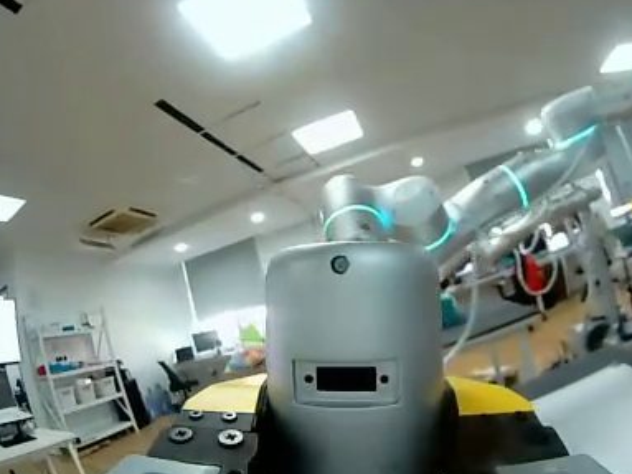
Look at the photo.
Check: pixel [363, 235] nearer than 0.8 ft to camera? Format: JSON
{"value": false}
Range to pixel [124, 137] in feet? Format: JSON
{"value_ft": 7.8}
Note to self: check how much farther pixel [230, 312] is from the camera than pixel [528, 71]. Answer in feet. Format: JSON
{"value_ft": 7.7}
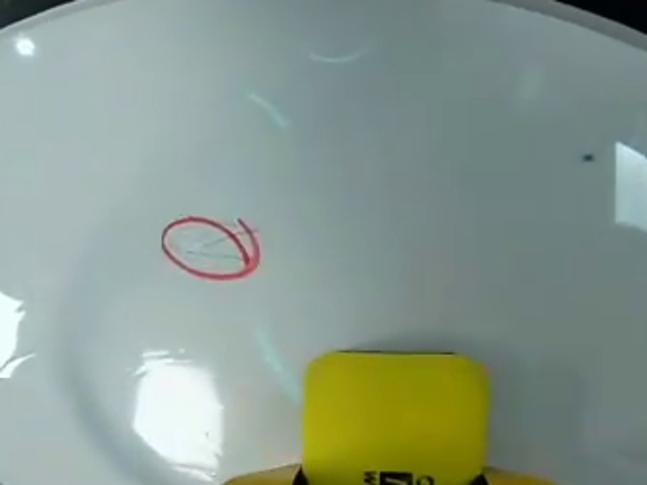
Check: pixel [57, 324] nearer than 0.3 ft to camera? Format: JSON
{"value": false}
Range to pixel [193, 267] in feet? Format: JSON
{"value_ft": 0.5}
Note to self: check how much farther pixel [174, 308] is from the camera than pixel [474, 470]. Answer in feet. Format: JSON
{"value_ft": 0.2}
